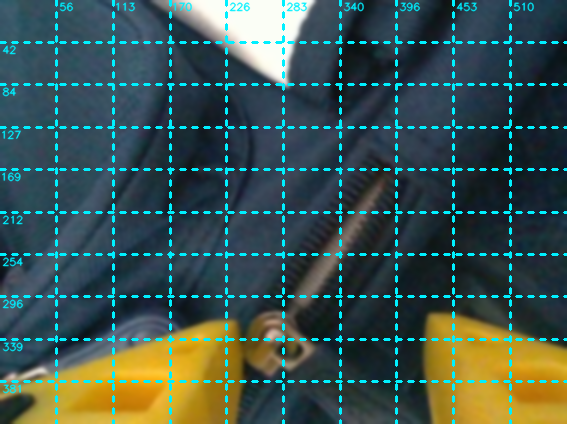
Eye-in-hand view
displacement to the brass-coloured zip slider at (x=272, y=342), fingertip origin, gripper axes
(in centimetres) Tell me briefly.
It needs 1.2cm to the left, 0.2cm down and 0.1cm forward.
